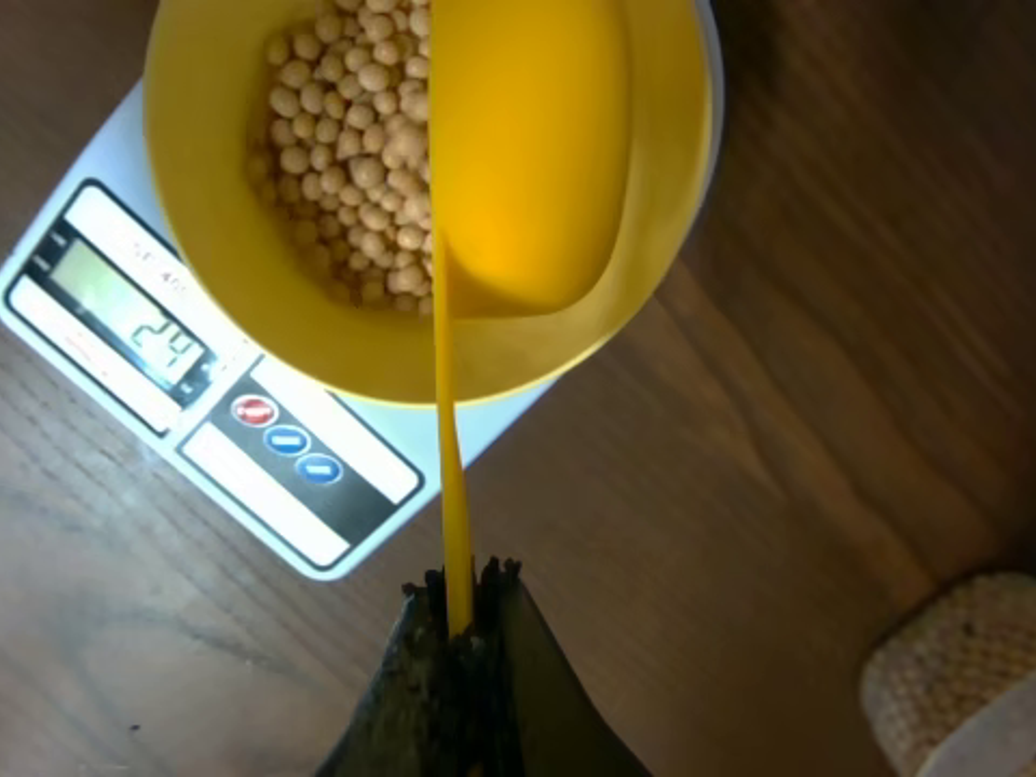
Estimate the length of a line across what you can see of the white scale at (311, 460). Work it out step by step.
Real size ≈ 15.3 cm
Edges: (58, 189), (379, 547)
Size in the image = √((379 − 58)² + (547 − 189)²) = 481 px
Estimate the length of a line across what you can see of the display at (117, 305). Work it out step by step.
Real size ≈ 5.1 cm
Edges: (63, 257), (187, 368)
Size in the image = √((187 − 63)² + (368 − 257)²) = 166 px
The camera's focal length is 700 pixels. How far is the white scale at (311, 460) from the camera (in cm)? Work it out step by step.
Distance from the camera = focal length × real size / size in the image = 700 × 15.3 / 481 = 22.3 cm
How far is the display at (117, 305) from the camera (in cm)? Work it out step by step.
Distance from the camera = focal length × real size / size in the image = 700 × 5.1 / 166 = 21.5 cm
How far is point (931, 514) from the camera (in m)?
0.258
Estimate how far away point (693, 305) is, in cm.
23.9
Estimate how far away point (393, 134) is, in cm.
17.7
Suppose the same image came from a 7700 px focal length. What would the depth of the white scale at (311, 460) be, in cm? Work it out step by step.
Distance from the camera = focal length × real size / size in the image = 7700 × 15.3 / 481 = 244.9 cm
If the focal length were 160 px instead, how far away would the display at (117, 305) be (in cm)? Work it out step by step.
Distance from the camera = focal length × real size / size in the image = 160 × 5.1 / 166 = 4.9 cm
